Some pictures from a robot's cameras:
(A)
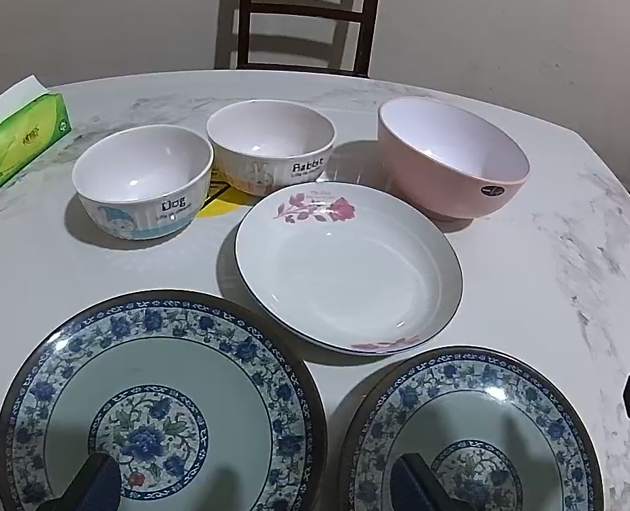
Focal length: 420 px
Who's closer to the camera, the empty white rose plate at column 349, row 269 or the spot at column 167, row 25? empty white rose plate at column 349, row 269
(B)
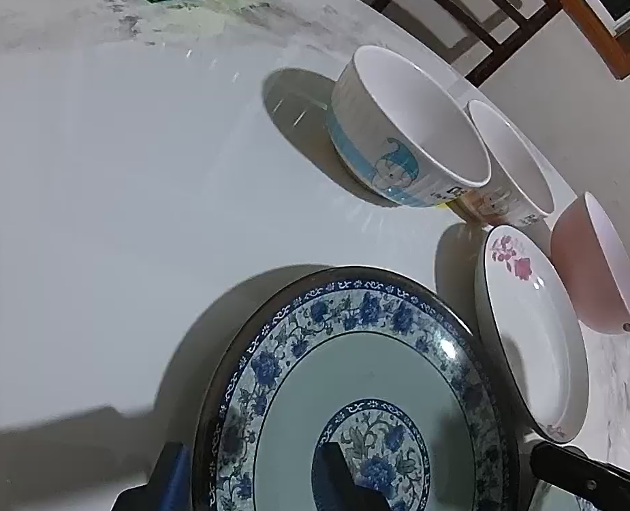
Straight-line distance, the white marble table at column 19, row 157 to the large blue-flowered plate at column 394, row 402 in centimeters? 21.6
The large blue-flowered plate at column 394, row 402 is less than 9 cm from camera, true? no
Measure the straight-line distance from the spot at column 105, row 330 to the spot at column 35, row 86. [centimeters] 14.8
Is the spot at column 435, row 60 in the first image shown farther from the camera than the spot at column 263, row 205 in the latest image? yes
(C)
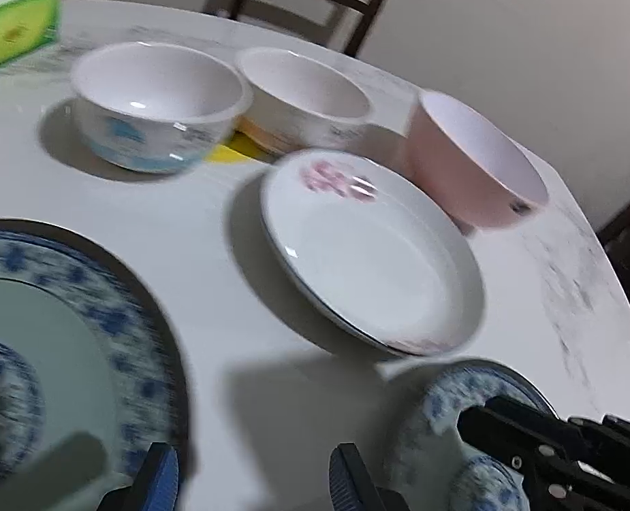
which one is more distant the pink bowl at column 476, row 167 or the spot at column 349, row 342 pink bowl at column 476, row 167
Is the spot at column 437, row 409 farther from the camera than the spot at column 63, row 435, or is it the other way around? spot at column 437, row 409
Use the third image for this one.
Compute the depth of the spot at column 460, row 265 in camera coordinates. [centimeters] 31.3
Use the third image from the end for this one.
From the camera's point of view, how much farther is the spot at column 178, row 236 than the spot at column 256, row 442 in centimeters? 11.8
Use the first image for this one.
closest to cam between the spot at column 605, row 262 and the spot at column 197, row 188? spot at column 197, row 188
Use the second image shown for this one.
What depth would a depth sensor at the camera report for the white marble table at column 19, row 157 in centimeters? 15.6
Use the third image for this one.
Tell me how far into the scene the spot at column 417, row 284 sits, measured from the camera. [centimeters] 30.1
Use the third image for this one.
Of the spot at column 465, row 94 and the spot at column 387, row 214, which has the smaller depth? spot at column 387, row 214
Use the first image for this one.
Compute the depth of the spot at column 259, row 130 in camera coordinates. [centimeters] 40.9
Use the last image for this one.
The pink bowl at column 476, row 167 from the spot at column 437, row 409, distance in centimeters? 18.2
